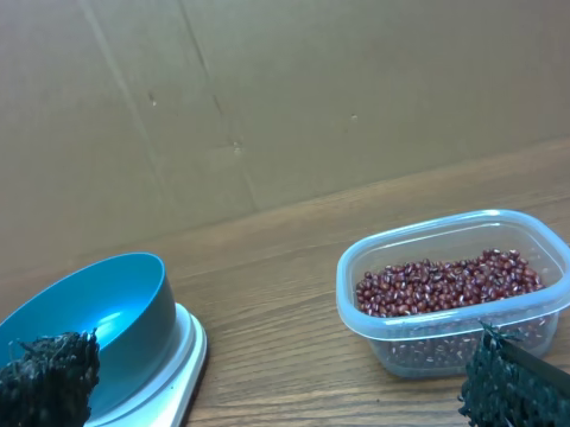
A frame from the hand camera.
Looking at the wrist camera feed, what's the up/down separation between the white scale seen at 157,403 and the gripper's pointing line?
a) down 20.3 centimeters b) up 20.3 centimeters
a
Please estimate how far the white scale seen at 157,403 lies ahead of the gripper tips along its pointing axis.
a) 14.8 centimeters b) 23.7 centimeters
a
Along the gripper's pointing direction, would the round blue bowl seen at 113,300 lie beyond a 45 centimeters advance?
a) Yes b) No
b
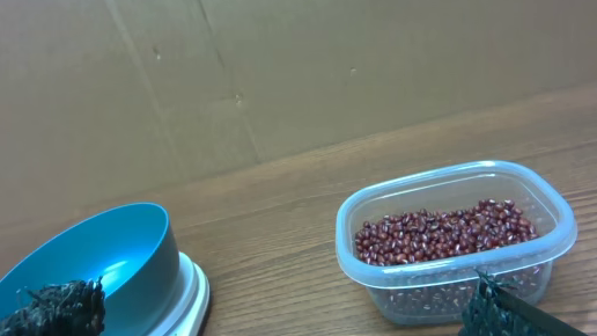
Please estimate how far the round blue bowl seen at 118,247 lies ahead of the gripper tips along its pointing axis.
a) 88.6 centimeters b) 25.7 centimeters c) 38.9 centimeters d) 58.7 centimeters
b
